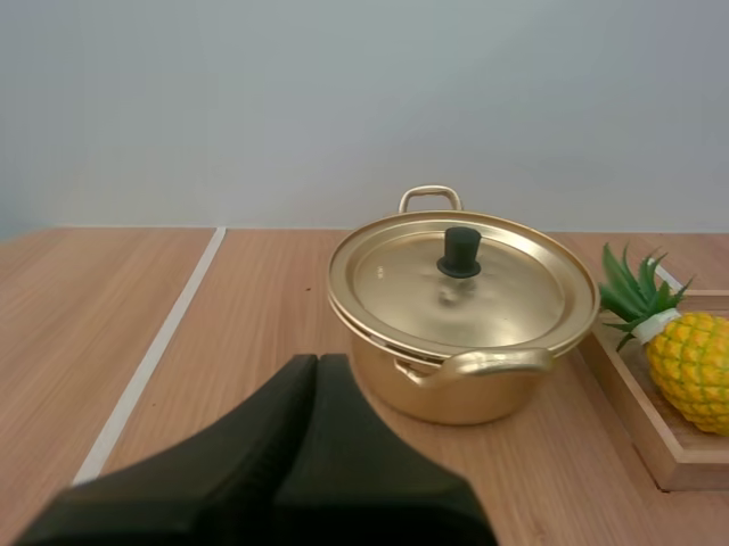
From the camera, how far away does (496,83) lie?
418 mm

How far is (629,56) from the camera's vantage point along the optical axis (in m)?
0.406

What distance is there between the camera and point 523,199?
485 millimetres

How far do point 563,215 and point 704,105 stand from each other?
6.47 inches

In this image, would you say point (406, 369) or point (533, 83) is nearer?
point (406, 369)

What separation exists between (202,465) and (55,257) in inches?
18.77

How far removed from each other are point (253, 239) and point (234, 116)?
0.417 feet

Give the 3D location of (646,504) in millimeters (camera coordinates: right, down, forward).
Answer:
(148, 126, 236)

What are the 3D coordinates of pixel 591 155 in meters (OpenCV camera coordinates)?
(0.228, -0.122, 0.458)

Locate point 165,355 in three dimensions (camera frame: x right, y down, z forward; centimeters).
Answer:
(-15.2, 6.2, 32.5)

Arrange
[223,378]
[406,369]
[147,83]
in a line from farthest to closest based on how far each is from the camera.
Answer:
[147,83], [223,378], [406,369]

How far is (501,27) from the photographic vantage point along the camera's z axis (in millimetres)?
392

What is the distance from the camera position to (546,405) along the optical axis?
0.293 metres

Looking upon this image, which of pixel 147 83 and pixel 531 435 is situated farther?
pixel 147 83

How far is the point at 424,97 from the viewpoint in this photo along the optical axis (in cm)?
42.4

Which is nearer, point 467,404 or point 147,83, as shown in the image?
point 467,404

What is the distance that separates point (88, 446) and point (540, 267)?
304 mm

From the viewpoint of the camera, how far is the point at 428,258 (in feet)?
0.990

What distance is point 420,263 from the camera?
29.8 centimetres

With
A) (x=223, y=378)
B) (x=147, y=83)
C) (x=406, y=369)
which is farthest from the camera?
(x=147, y=83)

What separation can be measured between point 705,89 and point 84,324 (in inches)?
23.53

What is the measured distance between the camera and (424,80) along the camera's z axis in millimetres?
416

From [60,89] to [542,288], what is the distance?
1.519ft
